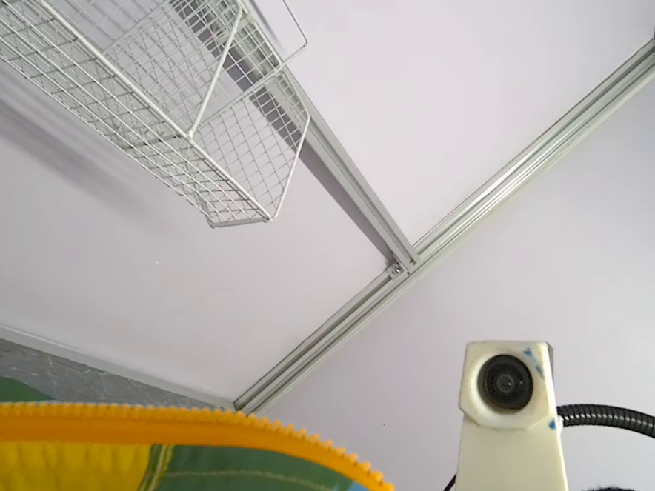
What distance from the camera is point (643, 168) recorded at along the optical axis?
0.777 metres

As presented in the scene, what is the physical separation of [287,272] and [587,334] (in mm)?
467

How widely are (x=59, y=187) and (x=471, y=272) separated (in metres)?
0.592

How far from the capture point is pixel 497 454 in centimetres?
15.6

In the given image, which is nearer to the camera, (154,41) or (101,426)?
(101,426)

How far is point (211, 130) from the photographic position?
532mm

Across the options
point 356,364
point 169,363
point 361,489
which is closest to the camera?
point 361,489

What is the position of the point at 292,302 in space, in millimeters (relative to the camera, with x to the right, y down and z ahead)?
(-50, 90, 821)

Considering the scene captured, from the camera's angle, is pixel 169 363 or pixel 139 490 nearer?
pixel 139 490

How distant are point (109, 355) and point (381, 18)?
20.29 inches

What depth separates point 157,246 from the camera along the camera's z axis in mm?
638

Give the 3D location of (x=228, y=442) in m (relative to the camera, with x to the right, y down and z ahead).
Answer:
(-0.017, 0.034, 0.090)

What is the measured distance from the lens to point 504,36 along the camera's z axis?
0.673 metres

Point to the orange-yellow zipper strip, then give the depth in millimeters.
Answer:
[70,417], 96 millimeters

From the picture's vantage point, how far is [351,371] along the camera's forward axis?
0.858m

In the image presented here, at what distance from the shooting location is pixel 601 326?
703mm

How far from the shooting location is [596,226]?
771mm

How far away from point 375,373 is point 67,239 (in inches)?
19.05
